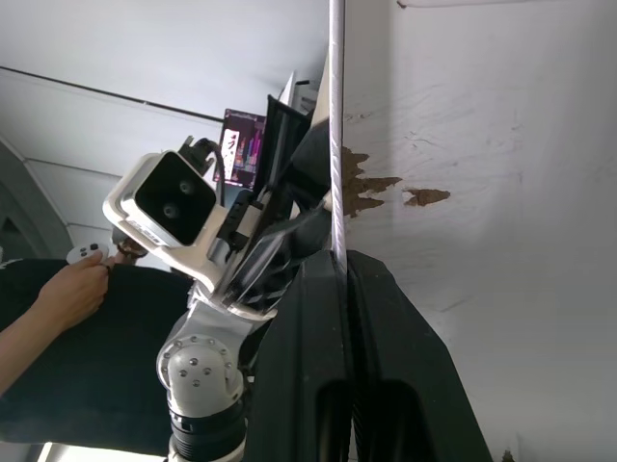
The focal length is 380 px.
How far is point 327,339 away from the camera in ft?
0.20

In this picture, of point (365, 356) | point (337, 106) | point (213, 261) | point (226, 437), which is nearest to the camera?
point (365, 356)

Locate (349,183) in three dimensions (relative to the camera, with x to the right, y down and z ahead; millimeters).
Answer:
(14, -14, 114)

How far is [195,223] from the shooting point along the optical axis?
200mm

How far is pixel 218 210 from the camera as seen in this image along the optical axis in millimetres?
210

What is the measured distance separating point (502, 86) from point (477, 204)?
0.04 metres

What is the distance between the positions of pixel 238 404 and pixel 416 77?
0.26 metres

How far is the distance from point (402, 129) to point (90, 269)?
0.85 meters

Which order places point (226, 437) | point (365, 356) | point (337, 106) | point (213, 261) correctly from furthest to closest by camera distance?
point (226, 437) → point (213, 261) → point (337, 106) → point (365, 356)

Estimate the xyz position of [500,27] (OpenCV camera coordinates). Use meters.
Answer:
(0.062, -0.064, 0.119)

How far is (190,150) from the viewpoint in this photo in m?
0.21

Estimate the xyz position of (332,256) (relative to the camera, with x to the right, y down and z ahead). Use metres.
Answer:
(0.007, 0.006, 0.088)

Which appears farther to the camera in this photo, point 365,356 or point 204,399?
point 204,399

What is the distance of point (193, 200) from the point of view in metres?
0.20

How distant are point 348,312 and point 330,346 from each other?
0.02 m

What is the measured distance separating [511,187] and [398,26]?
61mm

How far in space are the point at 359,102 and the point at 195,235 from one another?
0.389 ft

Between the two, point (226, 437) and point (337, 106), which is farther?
point (226, 437)

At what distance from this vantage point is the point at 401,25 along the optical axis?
0.385 ft

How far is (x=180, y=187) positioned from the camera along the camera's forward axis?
19.8 centimetres

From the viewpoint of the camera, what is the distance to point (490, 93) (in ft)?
0.39

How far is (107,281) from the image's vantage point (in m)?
0.82

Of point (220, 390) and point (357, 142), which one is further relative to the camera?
point (220, 390)
